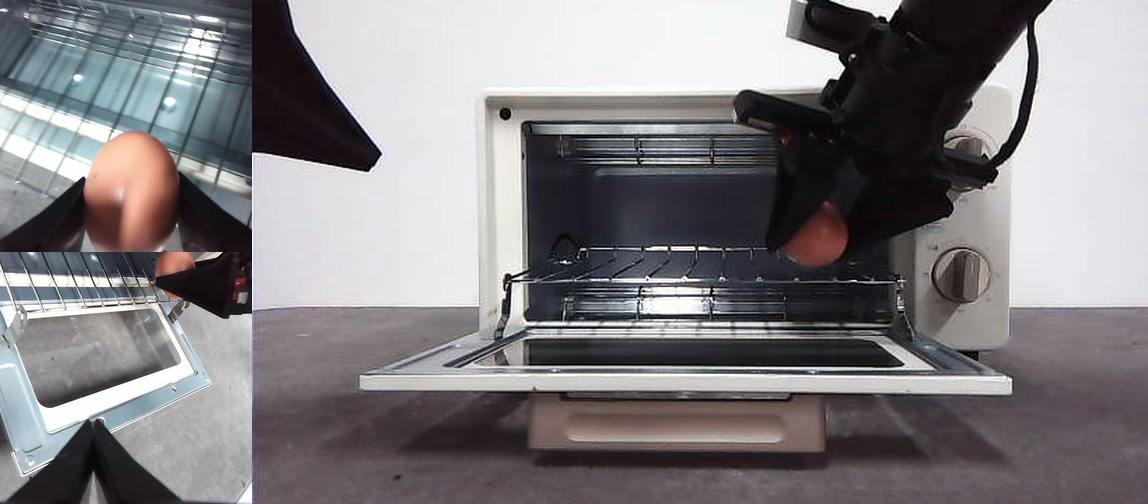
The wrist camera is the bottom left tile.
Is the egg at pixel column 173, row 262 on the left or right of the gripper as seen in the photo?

right

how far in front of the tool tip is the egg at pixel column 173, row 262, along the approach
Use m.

around 0.234 m

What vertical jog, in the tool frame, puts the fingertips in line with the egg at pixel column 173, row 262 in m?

0.070 m up

